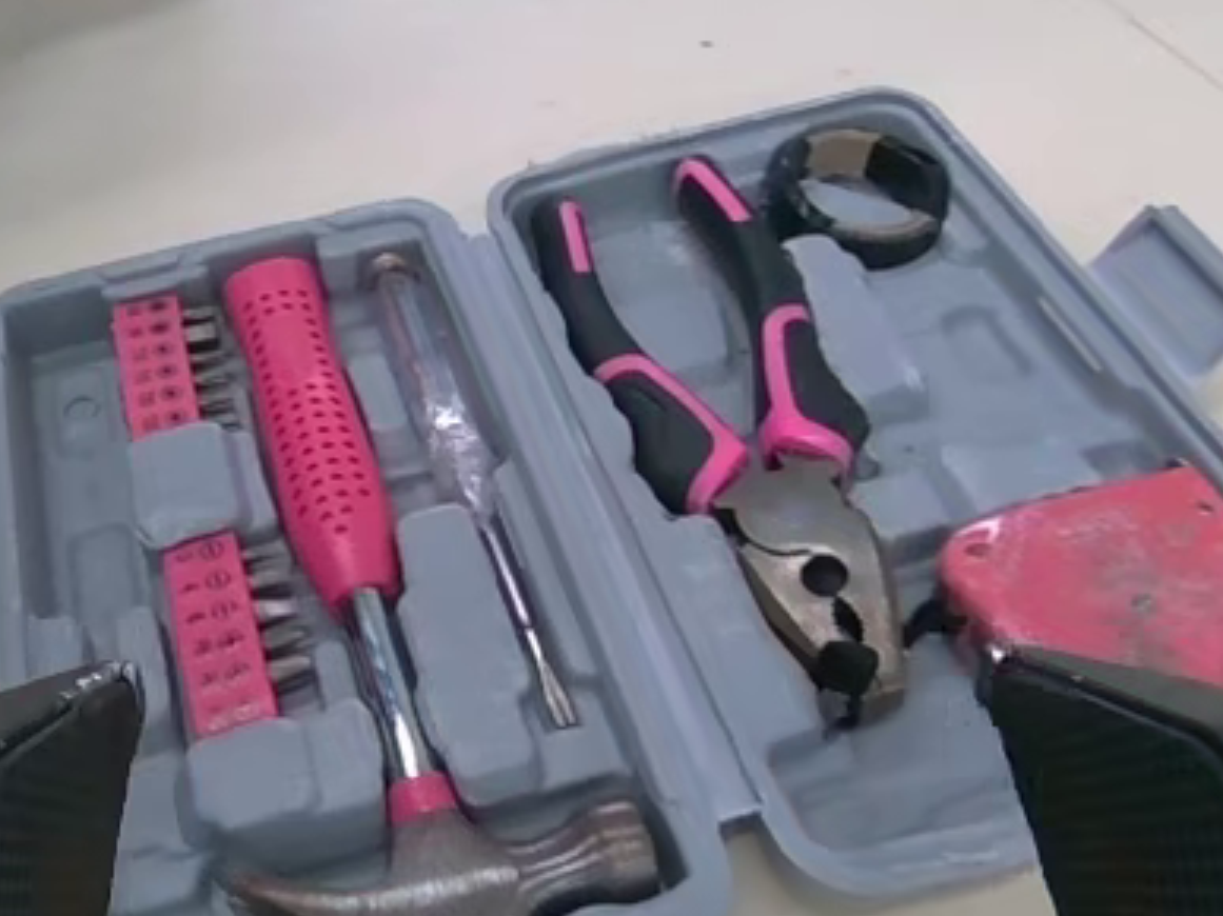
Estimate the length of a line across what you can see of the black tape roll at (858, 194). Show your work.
Physical size ~ 4.4 cm
Edge pixels: (768, 168), (944, 220)
Size in the image = sqrt((944 - 768)**2 + (220 - 168)**2) = 184 px
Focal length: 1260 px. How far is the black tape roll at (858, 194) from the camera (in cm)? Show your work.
Distance = focal length * physical size / size in the image = 1260 * 4.4 / 184 = 30.1 cm
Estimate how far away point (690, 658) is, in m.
0.23
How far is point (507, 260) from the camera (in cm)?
30.2
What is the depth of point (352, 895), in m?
0.21
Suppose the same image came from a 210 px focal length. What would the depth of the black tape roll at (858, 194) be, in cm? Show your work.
Distance = focal length * physical size / size in the image = 210 * 4.4 / 184 = 5.0 cm
